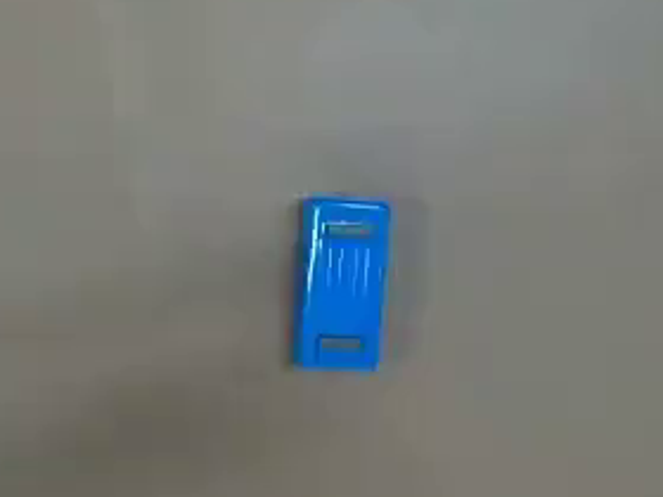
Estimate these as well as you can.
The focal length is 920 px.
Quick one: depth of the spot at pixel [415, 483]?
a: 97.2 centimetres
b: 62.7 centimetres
b
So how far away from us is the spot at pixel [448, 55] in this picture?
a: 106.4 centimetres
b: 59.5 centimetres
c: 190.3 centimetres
b
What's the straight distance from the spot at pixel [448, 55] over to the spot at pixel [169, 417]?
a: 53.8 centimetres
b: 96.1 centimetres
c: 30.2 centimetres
c
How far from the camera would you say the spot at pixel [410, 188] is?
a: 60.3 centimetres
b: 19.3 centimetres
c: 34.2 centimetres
a
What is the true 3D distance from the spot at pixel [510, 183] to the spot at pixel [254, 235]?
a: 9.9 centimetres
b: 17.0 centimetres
b
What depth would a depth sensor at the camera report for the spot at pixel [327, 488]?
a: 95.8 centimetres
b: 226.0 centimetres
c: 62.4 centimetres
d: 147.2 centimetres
c
